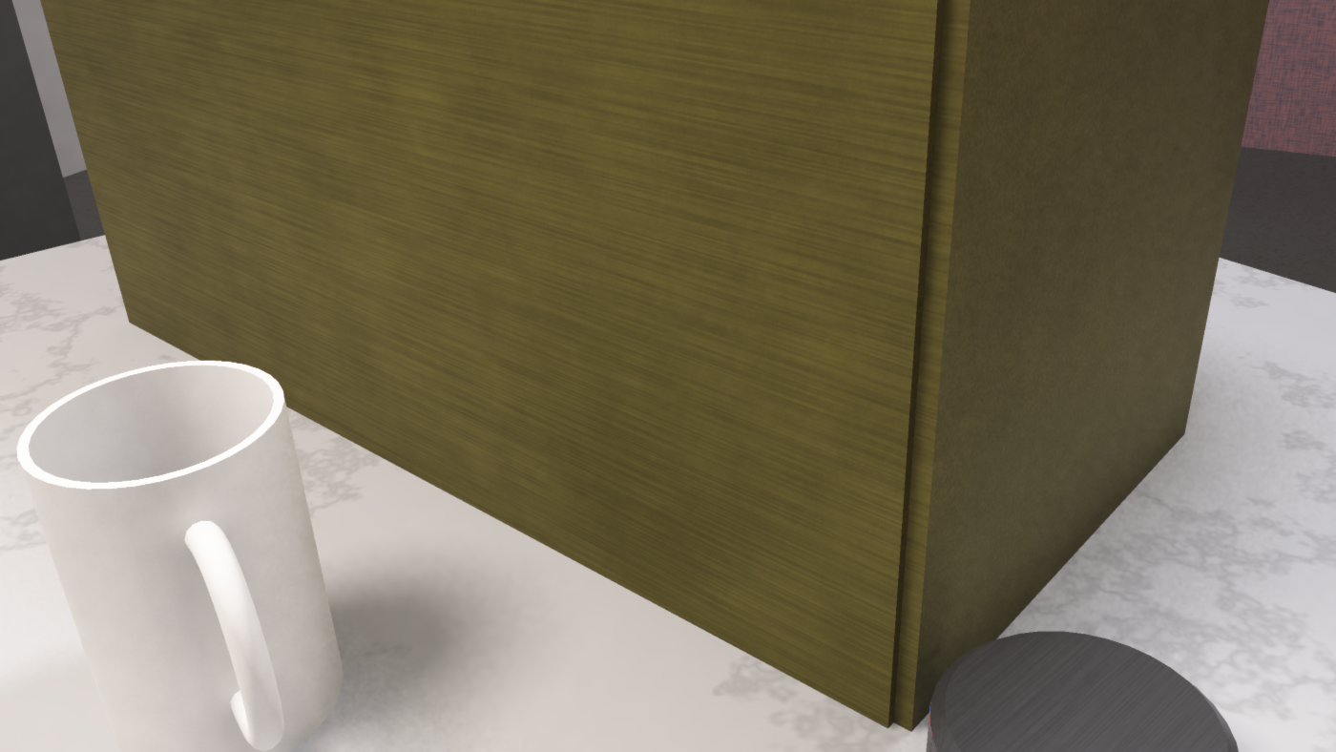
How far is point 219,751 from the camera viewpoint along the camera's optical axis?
1.243ft

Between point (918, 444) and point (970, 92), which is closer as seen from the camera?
point (970, 92)

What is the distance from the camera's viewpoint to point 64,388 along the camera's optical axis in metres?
0.622

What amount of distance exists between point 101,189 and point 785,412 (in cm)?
45.2

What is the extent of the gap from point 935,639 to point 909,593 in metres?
0.026

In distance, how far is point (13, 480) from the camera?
21.46 inches

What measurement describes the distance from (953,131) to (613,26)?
11.2 centimetres

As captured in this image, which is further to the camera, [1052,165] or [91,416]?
[91,416]

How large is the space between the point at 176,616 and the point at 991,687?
0.792ft

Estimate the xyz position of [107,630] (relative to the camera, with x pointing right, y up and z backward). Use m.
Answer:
(-0.166, -0.075, -0.357)

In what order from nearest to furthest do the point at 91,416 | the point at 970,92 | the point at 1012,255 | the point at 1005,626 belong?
the point at 970,92 → the point at 1012,255 → the point at 91,416 → the point at 1005,626

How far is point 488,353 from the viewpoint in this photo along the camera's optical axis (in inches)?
18.18

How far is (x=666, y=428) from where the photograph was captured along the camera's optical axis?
1.338 ft

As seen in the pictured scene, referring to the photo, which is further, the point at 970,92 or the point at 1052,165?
the point at 1052,165

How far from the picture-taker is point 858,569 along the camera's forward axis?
0.373m

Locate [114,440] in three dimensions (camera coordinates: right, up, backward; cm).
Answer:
(-18.1, -2.1, -39.3)

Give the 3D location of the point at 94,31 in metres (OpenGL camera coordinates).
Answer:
(-0.275, 0.165, -0.578)

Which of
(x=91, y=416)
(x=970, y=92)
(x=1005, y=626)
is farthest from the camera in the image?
(x=1005, y=626)

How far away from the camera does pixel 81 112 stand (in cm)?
62.4

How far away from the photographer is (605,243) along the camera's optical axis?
1.288ft

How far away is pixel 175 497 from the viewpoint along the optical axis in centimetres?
33.7

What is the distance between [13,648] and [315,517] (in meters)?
0.120

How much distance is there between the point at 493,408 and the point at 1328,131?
3.120 metres
